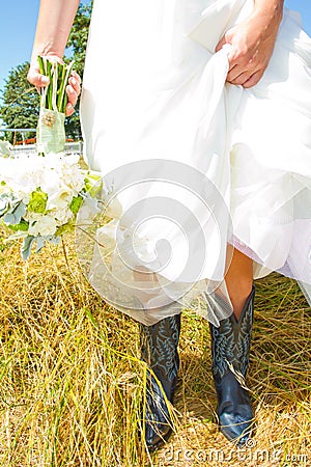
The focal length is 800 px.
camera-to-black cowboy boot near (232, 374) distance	1.7 m
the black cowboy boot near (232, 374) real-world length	0.3 m
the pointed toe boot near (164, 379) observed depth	1.8 m
